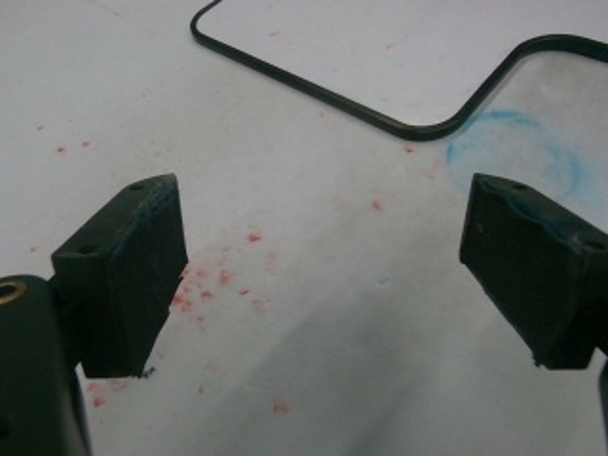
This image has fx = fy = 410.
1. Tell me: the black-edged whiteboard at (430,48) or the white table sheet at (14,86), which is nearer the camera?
black-edged whiteboard
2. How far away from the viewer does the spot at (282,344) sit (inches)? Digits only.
5.0
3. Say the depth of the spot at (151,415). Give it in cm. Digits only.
12.1
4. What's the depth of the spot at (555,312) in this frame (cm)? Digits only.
7.7
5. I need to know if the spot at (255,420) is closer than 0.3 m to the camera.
Yes
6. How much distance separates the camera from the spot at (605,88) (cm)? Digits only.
16.3
